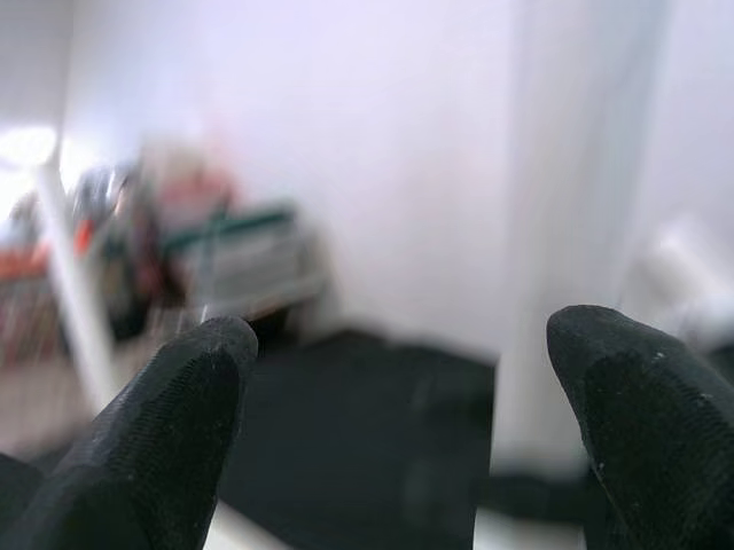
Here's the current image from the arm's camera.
Prompt: Do you think the point at (669, 352) or the point at (434, 147) is closer to the camera?
Response: The point at (669, 352)

Prompt: Do you think the point at (392, 306) or the point at (452, 133) is closer to the camera?
Response: The point at (452, 133)

Prompt: Do you think the point at (622, 492) or the point at (358, 21) is closer to the camera?
Response: The point at (622, 492)

Prompt: Measure the point at (344, 52) to the point at (358, 21), straight line.
Response: Approx. 5.5 centimetres

Prompt: the depth at the point at (344, 52)?
Response: Approx. 81.1 centimetres

Prompt: how far away is the point at (622, 492) from the point at (669, 352)
Response: Approx. 2.4 centimetres

